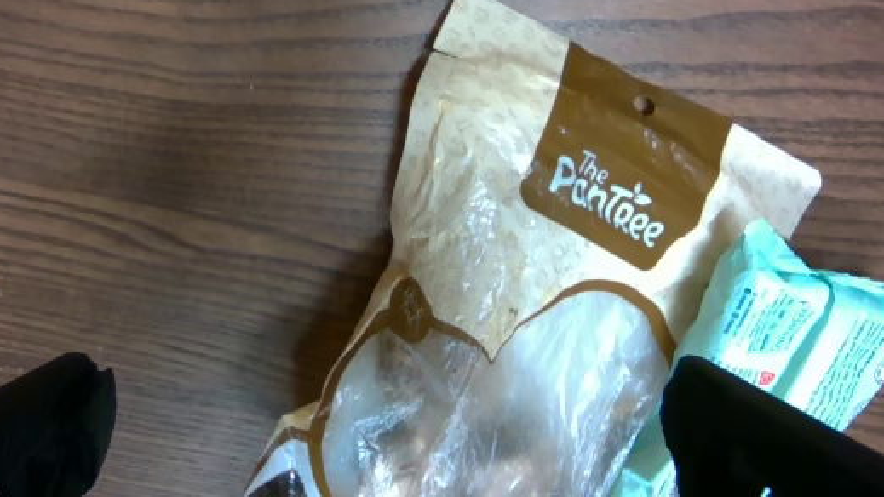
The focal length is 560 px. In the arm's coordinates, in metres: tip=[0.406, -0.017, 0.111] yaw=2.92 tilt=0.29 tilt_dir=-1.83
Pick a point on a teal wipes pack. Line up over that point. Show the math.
Teal wipes pack: at (803, 327)
Going straight down, the gripper lands at: (361, 230)
Error right in the picture ~ 0.146 m
Error up in the picture ~ -0.024 m
Picture right, in the arm's axes = (cos(yaw), sin(yaw)) = (cos(2.92), sin(2.92)) = (-0.976, 0.220)
Picture up, in the arm's axes = (-sin(yaw), cos(yaw)) = (-0.220, -0.976)
Move = error right * picture right + error up * picture up = 0.146 * (-0.976, 0.220) + (-0.024) * (-0.220, -0.976) = (-0.137, 0.056) m
Goal = tip + move = (0.406, -0.017) + (-0.137, 0.056) = (0.269, 0.039) m
Length of the move = sqrt((-0.137)**2 + 0.056**2) = 0.148 m
Lined up to begin with (within 0.02 m)? 0.148 >= 0.02, so no
